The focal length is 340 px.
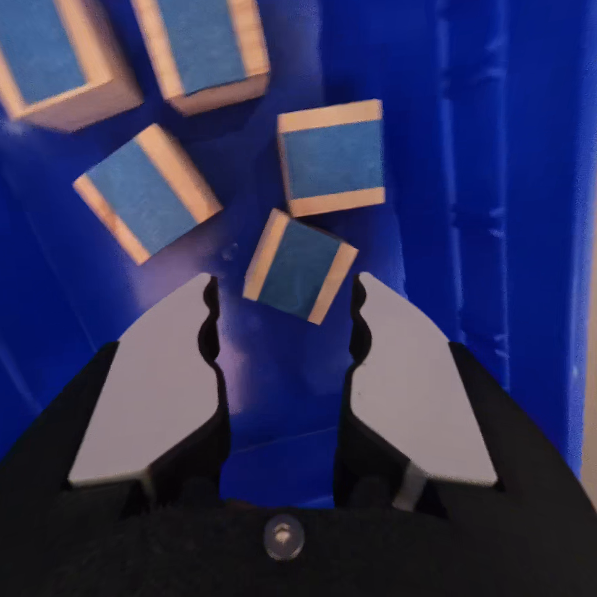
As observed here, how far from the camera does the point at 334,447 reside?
21.2cm

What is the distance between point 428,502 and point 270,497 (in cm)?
15.5

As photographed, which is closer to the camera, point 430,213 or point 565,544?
point 565,544

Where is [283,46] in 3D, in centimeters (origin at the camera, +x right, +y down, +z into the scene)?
(-0.7, -11.4, 15.4)

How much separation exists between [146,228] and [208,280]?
0.041 m

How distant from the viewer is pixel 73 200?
16.4 cm

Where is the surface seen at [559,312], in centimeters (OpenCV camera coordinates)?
(7.6, 0.4, 10.1)

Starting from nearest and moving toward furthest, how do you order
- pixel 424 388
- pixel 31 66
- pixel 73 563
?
pixel 73 563
pixel 424 388
pixel 31 66

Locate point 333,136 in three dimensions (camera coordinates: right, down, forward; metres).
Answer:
(0.013, -0.063, 0.133)

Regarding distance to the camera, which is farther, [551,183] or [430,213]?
[430,213]

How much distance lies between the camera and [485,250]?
0.123 m

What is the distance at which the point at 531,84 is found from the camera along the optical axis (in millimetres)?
90

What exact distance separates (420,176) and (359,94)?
5.2cm

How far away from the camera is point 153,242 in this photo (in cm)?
13.7

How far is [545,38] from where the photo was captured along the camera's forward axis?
84 millimetres

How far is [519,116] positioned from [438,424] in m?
0.086

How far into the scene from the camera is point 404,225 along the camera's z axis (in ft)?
0.583

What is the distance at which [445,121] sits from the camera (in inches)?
4.92

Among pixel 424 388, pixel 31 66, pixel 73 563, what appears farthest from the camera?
pixel 31 66

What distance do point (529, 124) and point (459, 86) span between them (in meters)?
0.032

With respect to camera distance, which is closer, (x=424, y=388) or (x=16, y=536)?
(x=16, y=536)

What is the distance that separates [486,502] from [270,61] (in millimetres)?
179

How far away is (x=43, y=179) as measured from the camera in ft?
0.521
